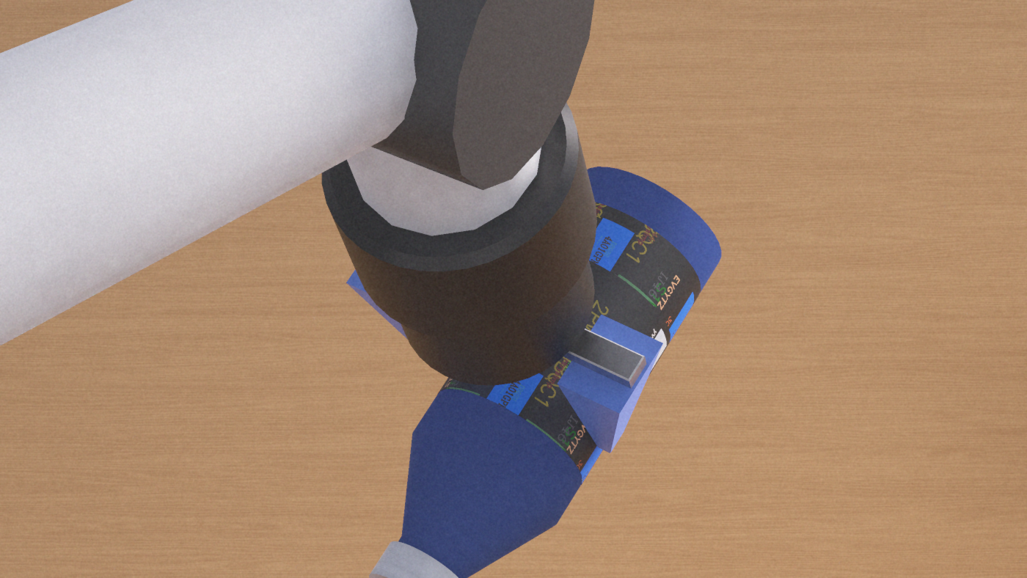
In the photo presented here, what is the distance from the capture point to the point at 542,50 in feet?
2.061

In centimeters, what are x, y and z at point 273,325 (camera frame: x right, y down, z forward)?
(-24.7, 3.7, 251.8)

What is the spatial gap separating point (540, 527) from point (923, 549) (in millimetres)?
1532

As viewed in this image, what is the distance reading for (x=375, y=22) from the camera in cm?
58.3

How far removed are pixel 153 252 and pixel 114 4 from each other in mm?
2458

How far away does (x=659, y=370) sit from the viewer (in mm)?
2469

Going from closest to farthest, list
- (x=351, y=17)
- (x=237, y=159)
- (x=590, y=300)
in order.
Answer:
(x=237, y=159)
(x=351, y=17)
(x=590, y=300)

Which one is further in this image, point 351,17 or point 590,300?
point 590,300

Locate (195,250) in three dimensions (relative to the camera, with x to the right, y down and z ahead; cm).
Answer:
(-33.8, -4.1, 260.3)

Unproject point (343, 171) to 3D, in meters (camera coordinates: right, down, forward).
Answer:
(-0.049, -0.034, 0.699)

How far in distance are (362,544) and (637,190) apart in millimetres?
1496

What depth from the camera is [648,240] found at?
0.833 m

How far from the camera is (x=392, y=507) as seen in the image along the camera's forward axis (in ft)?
7.650

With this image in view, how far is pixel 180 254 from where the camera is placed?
2598 millimetres

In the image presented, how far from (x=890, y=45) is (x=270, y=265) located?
79.7 cm

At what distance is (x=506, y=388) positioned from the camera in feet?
2.657

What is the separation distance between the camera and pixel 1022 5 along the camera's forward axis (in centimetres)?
292.5

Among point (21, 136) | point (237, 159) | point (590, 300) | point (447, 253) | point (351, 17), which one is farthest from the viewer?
point (590, 300)

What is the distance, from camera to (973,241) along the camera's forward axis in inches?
102.85

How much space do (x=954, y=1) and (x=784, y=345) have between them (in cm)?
64.5

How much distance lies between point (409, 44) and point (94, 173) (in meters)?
0.117

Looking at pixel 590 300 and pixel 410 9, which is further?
pixel 590 300

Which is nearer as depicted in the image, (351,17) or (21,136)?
(21,136)
